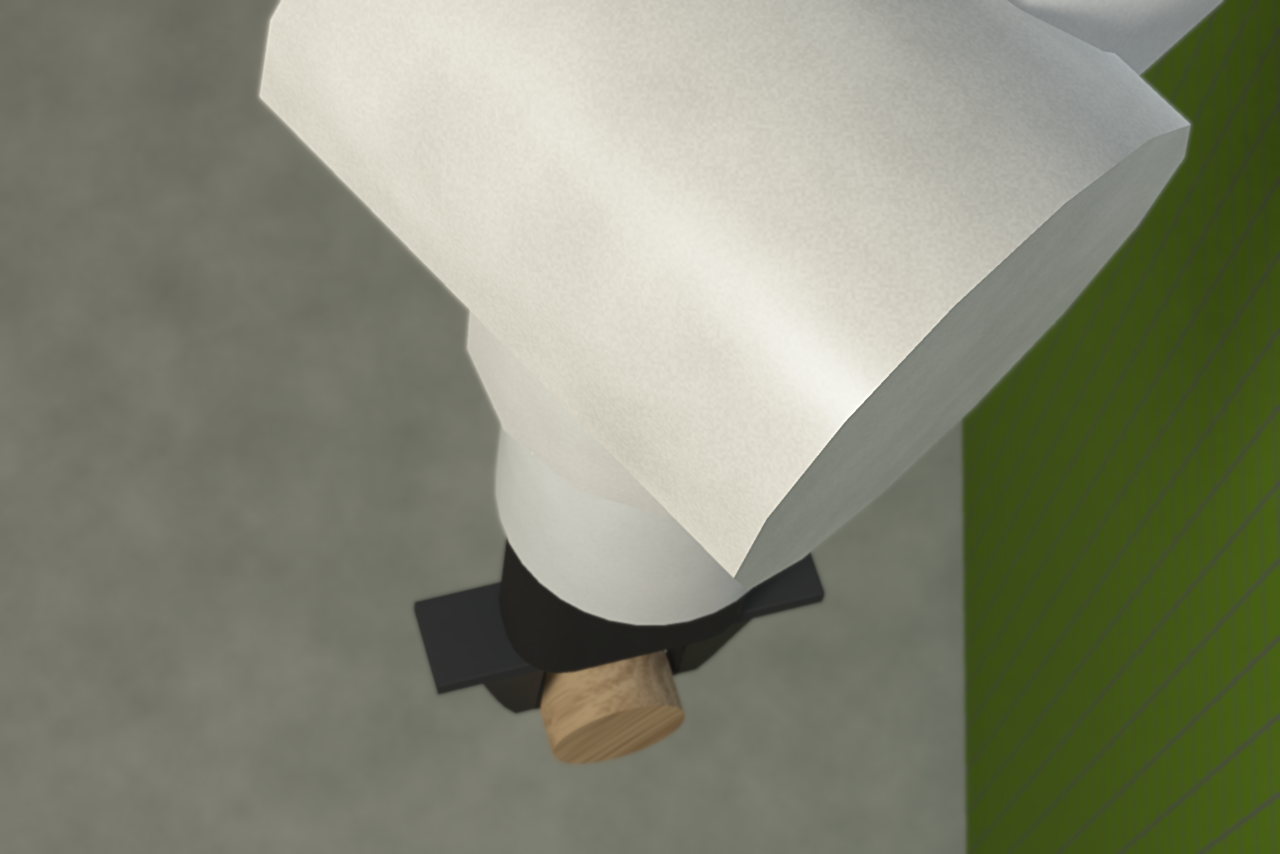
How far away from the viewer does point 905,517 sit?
187.0 cm

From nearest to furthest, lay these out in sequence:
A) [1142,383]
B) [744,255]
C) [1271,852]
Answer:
[744,255] < [1271,852] < [1142,383]

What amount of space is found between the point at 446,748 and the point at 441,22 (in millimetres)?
1374

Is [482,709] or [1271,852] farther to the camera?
[482,709]

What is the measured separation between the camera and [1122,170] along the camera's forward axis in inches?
18.84

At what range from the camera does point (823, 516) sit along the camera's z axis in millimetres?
521

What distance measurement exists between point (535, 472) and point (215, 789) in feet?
4.12

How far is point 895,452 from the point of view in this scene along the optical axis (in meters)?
0.53

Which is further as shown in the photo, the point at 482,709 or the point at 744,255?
the point at 482,709

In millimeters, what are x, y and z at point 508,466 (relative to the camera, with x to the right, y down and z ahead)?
(-27, 8, 615)

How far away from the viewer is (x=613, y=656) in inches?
27.12

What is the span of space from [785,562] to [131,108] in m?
1.47

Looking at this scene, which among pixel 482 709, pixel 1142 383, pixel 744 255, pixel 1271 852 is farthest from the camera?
pixel 482 709

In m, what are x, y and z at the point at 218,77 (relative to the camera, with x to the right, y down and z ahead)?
(-0.270, -0.224, 1.944)

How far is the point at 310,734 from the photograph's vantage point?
182.5cm

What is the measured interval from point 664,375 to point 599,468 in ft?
0.26

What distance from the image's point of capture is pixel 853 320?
0.46 m

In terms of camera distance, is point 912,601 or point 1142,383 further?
point 912,601

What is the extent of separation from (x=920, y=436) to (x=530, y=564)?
0.12 meters

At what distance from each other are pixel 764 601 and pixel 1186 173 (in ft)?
1.73

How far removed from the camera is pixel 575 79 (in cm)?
47.1

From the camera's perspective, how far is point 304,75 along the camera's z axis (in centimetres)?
50.0

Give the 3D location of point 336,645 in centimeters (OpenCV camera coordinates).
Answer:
(-18.4, 13.3, 184.1)
